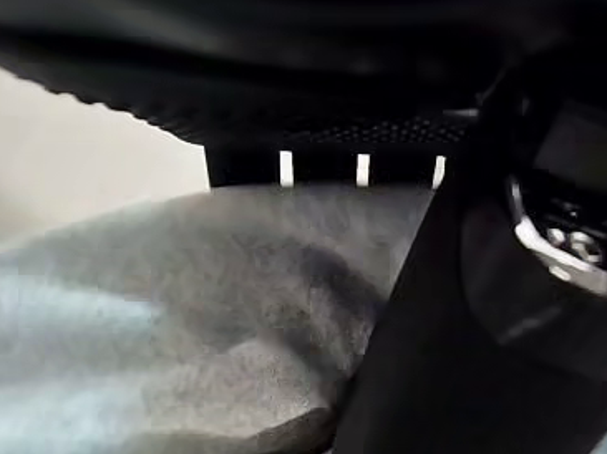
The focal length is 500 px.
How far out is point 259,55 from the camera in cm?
6.3

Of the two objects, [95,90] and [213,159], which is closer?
[95,90]

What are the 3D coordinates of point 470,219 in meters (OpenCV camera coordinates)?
(0.021, -0.001, 0.062)

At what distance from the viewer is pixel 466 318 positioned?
6.2 centimetres

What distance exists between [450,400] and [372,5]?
0.169 ft

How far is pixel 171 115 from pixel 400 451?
61mm

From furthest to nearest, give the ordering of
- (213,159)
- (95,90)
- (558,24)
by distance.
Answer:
(213,159), (95,90), (558,24)

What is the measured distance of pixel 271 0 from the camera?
5.6 centimetres

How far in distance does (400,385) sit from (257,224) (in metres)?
0.043

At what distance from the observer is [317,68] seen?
0.209ft

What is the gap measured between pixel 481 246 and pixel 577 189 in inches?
0.59

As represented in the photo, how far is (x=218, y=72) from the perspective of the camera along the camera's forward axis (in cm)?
6.7

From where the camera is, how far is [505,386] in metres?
0.063

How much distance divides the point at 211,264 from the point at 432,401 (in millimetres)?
48

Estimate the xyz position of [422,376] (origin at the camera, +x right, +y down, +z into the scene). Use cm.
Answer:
(1.7, 2.1, 6.9)

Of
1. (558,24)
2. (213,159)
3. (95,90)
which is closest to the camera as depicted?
(558,24)

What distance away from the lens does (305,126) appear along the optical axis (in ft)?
0.259

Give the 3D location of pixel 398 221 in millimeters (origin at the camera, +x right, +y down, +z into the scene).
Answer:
(18, -1, 95)

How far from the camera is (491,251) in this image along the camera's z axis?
0.190 feet

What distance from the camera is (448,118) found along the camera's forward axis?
0.070 m

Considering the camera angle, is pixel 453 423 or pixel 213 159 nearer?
pixel 453 423

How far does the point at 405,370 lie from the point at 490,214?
27 millimetres
